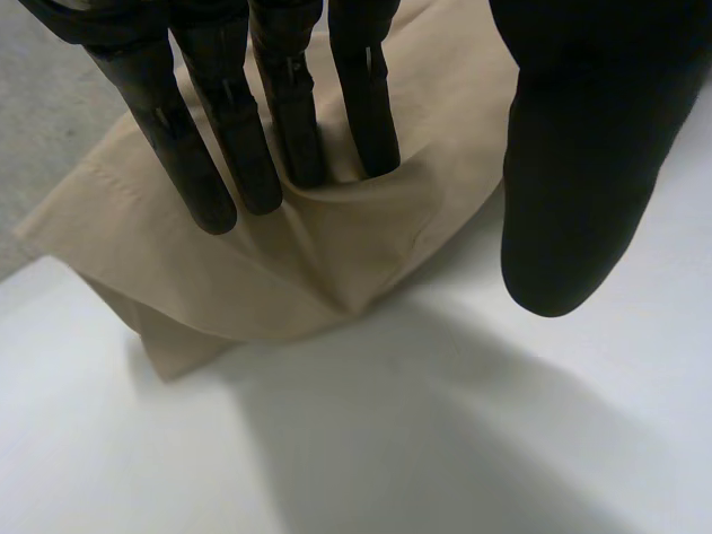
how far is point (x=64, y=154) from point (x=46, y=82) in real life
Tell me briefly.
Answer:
3 inches
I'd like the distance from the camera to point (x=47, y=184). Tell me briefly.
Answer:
21 inches.
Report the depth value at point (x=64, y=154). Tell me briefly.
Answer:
The camera is 21 inches from point (x=64, y=154).
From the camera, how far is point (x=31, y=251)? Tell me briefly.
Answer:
The depth is 21 inches.
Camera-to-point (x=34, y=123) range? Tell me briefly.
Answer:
20 inches from the camera.
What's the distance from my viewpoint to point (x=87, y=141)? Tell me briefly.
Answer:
I'd say 21 inches.
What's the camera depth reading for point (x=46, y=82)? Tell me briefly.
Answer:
It's 19 inches away.
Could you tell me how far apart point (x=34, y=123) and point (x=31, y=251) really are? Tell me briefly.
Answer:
About 6 inches, straight-line.
